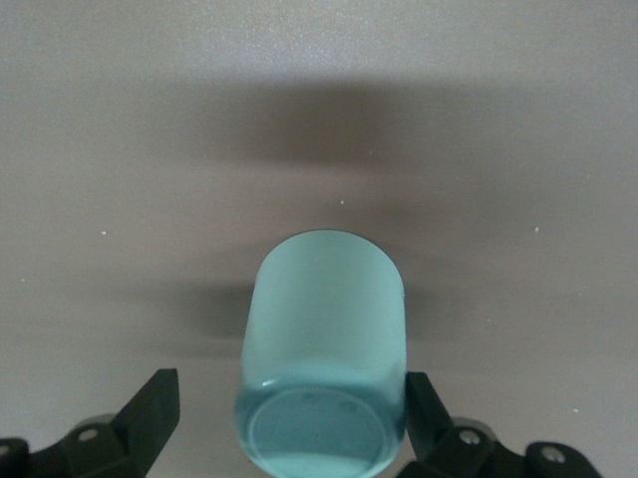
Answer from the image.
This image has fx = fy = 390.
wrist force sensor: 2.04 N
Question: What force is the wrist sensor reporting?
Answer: 2.04 N

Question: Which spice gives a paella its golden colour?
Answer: Saffron

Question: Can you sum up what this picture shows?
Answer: A robot gripper's black fingers are on either side of a light blue-green cup on a plain grey surface.

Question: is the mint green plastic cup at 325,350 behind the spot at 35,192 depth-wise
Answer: no

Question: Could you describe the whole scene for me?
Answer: A pale mint-green cup lies on a plain greyish surface, with its base facing the camera. Two black gripper fingers reach in from the bottom corners, one on each side of it. Soft shadows fall across the surface, which has a few tiny pale specks.

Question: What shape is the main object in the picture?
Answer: Roughly cylindrical

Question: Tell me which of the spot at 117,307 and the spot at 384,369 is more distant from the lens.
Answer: the spot at 117,307

